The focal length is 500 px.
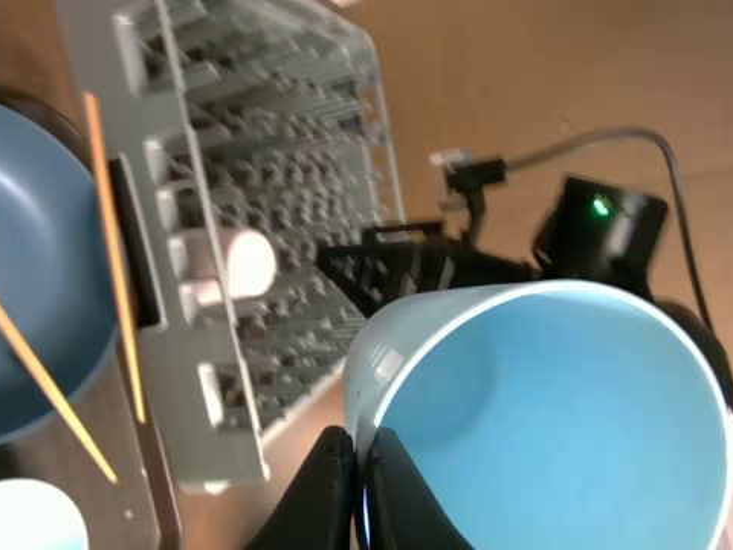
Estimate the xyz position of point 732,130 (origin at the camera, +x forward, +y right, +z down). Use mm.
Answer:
(755, 551, -218)

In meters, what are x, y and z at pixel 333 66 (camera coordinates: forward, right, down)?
(0.720, -0.048, -0.304)

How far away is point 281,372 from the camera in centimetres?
59.7

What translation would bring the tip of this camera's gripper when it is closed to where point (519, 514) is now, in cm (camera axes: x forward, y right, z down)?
(2.9, 4.2, 2.6)

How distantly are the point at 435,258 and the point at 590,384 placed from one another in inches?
8.63

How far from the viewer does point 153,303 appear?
0.414 metres

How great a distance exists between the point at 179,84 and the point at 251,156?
0.225 m

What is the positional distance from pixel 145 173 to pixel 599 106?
719mm

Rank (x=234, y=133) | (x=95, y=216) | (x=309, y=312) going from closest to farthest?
1. (x=95, y=216)
2. (x=234, y=133)
3. (x=309, y=312)

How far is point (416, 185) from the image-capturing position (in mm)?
941

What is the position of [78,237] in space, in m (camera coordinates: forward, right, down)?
(0.351, -0.208, -0.027)

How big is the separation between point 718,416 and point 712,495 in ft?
0.058

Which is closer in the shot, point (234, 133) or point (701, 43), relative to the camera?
point (234, 133)

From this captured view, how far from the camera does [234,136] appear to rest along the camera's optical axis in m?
0.569

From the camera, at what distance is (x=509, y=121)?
0.860m

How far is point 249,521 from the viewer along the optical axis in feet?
1.782

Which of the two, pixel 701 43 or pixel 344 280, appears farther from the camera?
pixel 701 43

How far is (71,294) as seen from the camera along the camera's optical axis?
1.150 feet

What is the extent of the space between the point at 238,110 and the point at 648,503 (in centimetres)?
57.5

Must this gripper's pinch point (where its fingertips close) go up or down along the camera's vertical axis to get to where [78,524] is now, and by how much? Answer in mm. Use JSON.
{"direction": "down", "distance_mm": 127}

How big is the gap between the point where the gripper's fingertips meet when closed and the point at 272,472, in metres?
0.548

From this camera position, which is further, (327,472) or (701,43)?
(701,43)

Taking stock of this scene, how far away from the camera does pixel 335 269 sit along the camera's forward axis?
0.365m

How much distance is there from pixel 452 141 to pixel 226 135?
470mm

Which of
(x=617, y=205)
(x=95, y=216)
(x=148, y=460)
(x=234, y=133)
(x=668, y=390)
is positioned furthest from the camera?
(x=234, y=133)

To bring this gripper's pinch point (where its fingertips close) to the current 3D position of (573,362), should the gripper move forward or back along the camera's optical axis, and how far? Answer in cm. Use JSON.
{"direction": "forward", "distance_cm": 3.1}

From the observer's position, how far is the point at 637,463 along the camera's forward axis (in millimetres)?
119
